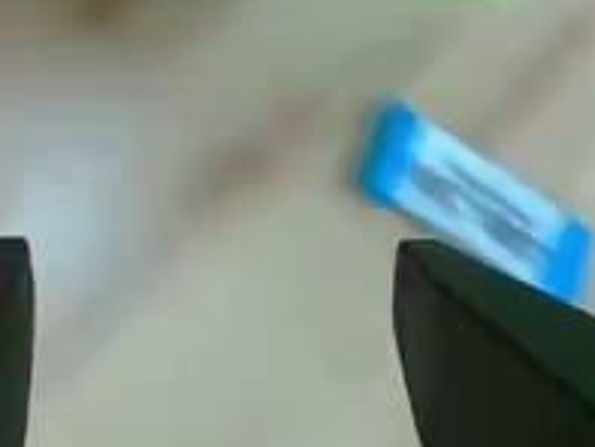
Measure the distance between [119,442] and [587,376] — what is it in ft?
0.818

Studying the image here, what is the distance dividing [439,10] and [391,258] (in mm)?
87

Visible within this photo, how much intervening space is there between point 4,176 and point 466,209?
0.157 metres

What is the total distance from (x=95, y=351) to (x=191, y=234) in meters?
0.047

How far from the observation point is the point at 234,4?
311 millimetres

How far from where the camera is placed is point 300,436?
1.109 ft

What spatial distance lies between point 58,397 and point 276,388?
73 mm

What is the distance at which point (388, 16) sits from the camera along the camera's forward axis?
0.338 meters

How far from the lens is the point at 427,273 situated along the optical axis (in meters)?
0.102

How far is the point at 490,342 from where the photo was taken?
8.8 cm

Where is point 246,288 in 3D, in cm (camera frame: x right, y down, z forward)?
(-1.8, 2.1, 32.3)

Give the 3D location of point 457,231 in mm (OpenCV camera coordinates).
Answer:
(52, 2, 348)

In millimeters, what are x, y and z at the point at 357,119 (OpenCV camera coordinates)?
(19, -36, 336)

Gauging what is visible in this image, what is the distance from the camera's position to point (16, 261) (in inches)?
3.85

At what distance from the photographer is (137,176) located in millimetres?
302

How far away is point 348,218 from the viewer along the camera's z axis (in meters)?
0.338

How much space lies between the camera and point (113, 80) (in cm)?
29.5
